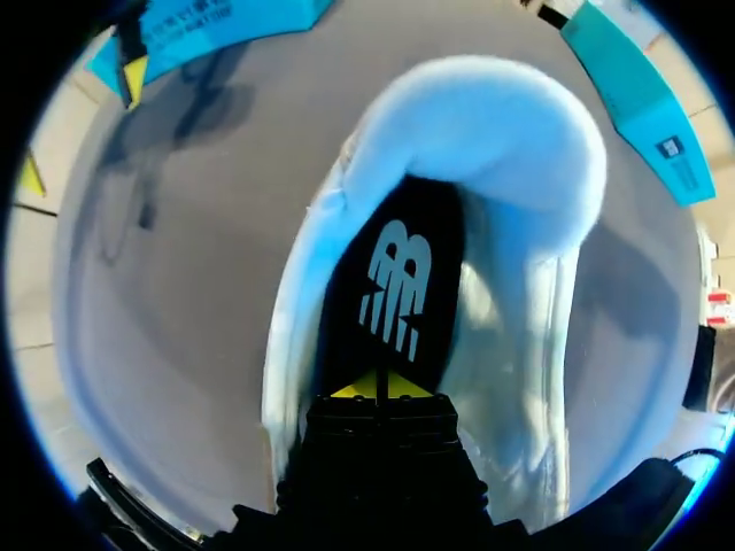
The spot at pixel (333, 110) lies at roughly 13.5 cm from the camera.
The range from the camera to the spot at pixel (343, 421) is 6.9 cm.
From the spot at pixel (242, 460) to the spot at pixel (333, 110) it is 27.1 cm.
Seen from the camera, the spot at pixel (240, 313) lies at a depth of 13.0 cm.
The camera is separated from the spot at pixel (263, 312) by 13.2 cm.
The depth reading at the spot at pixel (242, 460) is 12.6 cm.
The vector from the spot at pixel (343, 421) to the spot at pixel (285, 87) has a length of 21.9 cm.
